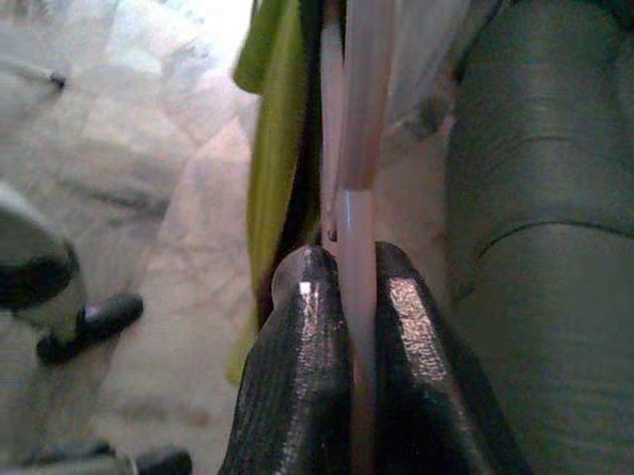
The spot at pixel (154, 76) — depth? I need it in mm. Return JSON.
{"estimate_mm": 1084}
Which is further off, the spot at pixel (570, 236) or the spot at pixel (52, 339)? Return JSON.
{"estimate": "spot at pixel (52, 339)"}
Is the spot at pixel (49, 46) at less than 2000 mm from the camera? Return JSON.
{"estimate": true}
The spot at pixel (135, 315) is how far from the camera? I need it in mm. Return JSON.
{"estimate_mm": 753}
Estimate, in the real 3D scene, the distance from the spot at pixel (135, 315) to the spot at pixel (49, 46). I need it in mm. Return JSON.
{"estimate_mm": 840}
